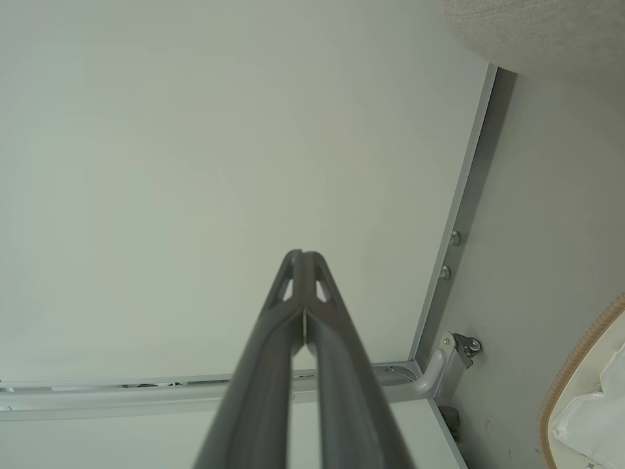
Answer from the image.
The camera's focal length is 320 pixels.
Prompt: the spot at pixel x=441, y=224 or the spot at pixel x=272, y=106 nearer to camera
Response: the spot at pixel x=272, y=106

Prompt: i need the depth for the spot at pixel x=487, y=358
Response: 73.7 cm

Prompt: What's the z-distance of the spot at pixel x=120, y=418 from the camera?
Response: 72.6 cm

